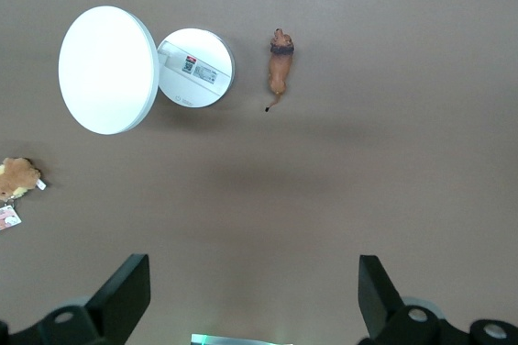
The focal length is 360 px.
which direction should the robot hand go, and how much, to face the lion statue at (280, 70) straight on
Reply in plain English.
Slide 0.5 inches right and 4.5 inches up.
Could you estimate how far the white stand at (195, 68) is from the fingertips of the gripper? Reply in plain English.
I'd put it at 16.5 inches.
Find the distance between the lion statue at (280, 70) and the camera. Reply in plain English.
Approximately 20.0 inches.
